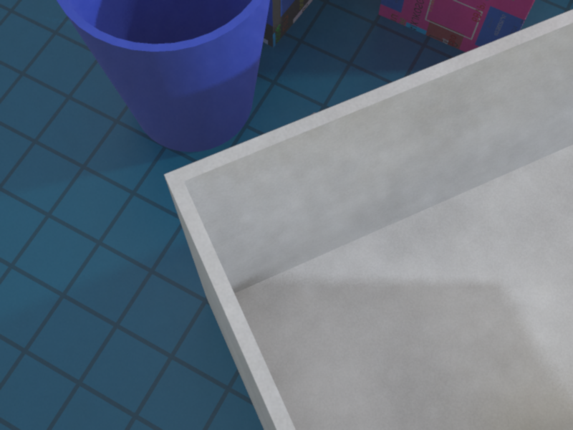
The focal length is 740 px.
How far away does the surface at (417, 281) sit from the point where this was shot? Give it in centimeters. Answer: Roughly 30.9 cm
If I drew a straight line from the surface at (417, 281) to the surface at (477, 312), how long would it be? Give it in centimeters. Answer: Roughly 2.7 cm
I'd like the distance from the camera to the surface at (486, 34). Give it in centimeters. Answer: Roughly 33.8 cm
